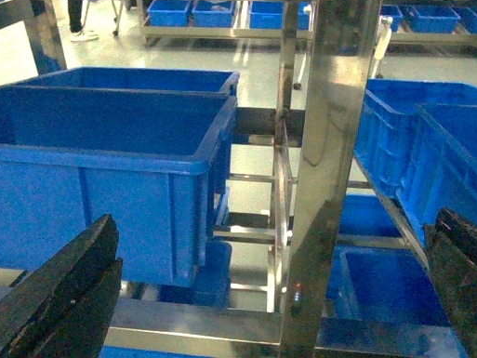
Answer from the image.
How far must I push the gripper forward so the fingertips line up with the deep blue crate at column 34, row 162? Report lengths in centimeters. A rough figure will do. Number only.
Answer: 26
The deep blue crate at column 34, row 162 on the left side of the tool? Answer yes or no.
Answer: yes
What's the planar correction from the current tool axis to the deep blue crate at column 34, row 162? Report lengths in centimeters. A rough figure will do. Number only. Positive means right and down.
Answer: -23, 15
